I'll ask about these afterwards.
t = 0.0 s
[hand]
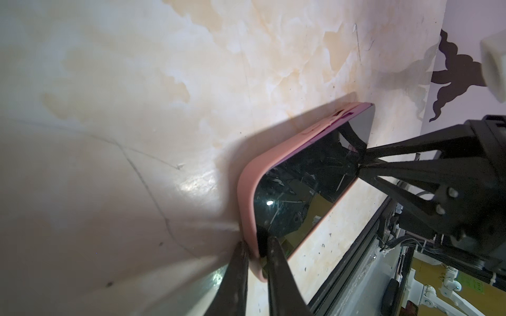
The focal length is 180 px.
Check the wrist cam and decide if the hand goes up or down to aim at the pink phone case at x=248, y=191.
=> up
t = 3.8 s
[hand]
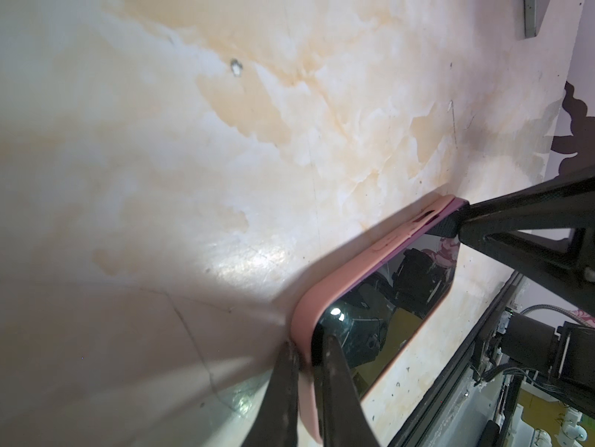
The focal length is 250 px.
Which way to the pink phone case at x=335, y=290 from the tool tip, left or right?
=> right
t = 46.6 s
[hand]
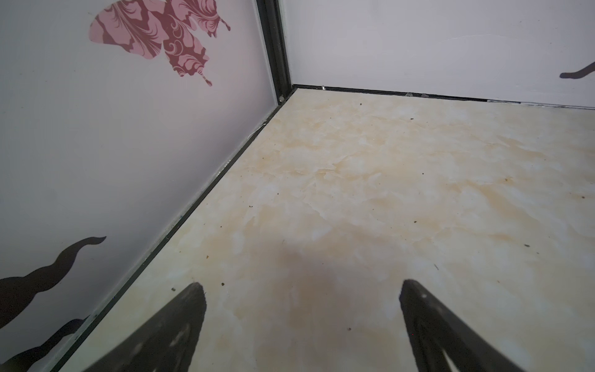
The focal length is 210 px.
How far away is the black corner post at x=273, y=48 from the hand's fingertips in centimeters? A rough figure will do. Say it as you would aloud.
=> forty-five centimetres
